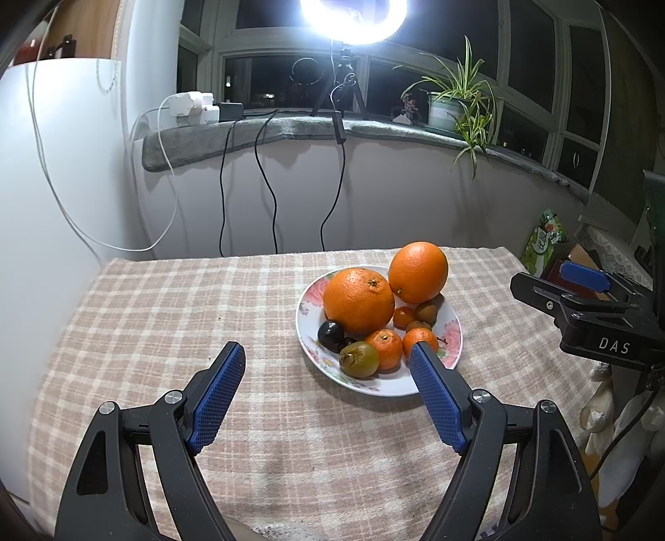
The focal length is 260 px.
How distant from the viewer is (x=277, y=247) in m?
0.592

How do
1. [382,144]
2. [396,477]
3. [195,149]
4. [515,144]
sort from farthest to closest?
[515,144]
[382,144]
[195,149]
[396,477]

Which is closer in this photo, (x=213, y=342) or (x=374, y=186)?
(x=213, y=342)

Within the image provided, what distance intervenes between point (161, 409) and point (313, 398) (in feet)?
0.553

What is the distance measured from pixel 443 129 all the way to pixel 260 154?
44.6 centimetres

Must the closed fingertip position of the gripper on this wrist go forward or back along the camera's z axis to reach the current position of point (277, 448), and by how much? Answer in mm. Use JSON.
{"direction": "forward", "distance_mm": 39}

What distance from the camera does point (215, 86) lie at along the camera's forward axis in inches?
33.12

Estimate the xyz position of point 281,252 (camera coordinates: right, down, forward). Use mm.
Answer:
(-108, -57, 600)

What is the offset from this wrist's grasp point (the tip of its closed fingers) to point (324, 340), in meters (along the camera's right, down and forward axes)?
(-0.002, 0.024, 0.101)

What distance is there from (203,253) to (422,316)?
0.512 meters

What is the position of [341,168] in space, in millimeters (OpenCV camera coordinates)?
(29, -224, 496)

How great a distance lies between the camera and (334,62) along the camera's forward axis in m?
0.435

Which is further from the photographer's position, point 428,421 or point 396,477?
point 428,421

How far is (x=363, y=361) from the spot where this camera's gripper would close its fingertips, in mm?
83

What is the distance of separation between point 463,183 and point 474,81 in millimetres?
306

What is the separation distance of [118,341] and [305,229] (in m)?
0.444

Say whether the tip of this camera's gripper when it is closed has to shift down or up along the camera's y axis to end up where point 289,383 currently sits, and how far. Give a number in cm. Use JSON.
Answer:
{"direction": "down", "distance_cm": 6.5}

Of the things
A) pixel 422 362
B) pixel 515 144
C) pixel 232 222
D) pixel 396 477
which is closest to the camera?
pixel 422 362

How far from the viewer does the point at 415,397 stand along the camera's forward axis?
0.695 feet

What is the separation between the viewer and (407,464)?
0.524 feet

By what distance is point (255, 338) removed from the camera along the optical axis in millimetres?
262

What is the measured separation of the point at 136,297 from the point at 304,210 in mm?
380

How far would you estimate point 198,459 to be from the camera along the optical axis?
0.489 feet

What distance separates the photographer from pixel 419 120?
1020 millimetres

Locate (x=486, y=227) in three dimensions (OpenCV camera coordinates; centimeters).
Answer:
(47.7, -14.8, 64.5)

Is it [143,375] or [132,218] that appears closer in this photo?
[143,375]

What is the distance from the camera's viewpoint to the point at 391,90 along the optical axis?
967 mm
